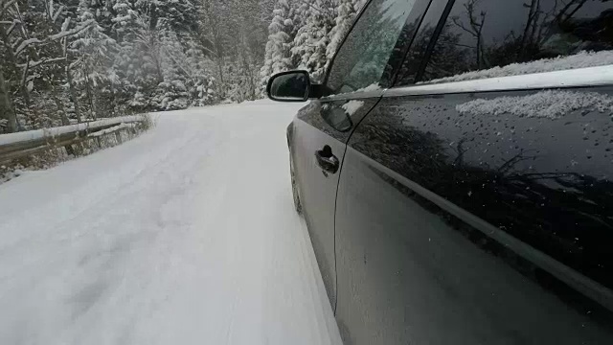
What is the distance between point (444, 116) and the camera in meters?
0.90

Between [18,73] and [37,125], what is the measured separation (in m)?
3.18

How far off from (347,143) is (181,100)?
3990 cm

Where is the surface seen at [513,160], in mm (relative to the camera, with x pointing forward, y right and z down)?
(623, 371, -21)

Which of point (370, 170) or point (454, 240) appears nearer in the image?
point (454, 240)

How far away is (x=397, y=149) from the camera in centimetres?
100

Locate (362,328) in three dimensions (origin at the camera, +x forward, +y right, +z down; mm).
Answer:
(1226, 197, 547)

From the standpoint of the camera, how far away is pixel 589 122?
1.78 feet

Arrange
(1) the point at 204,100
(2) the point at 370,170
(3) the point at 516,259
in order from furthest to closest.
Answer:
(1) the point at 204,100, (2) the point at 370,170, (3) the point at 516,259

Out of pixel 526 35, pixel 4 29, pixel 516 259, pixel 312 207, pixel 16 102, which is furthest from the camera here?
pixel 16 102

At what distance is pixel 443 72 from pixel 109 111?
3579 centimetres

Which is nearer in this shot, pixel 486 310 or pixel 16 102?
pixel 486 310

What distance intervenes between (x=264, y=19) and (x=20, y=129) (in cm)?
3786

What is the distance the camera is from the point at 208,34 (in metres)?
45.4

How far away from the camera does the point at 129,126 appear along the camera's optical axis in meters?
12.4

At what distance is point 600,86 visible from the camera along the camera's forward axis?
0.56 metres

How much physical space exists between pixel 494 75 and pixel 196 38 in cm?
4854

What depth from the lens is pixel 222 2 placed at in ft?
149

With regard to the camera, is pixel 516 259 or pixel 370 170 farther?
pixel 370 170

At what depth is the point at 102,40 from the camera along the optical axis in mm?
33125

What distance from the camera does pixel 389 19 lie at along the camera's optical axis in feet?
5.65

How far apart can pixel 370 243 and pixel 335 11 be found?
27.2 metres

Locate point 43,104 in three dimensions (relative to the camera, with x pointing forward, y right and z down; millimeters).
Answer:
(21953, -16566, -4255)
